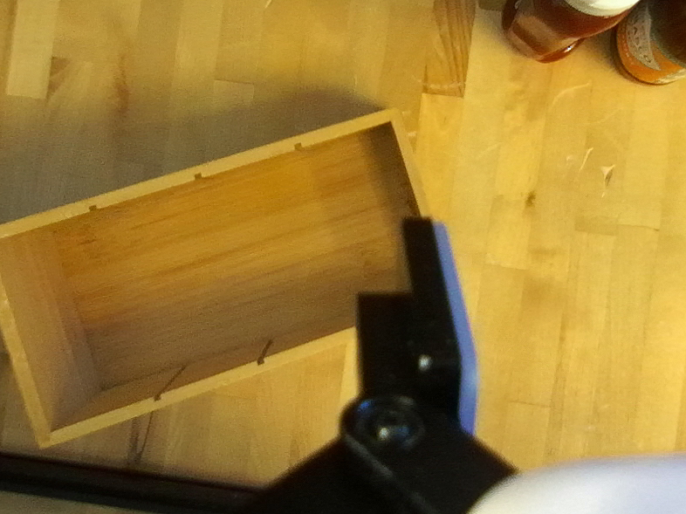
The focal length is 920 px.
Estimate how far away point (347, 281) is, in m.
0.610
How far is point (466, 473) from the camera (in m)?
0.097
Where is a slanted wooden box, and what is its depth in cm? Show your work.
Location: (171, 284)
Edges: (4, 342), (419, 213)
Size in pixels = sqrt((419 - 4)^2 + (342 - 213)^2) = 435 px
True size ≈ 26.9 cm
Distance from the camera = focal length * true size / size in pixels = 920 * 26.9 / 435 = 56.9 cm
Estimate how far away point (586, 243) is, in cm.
61.2
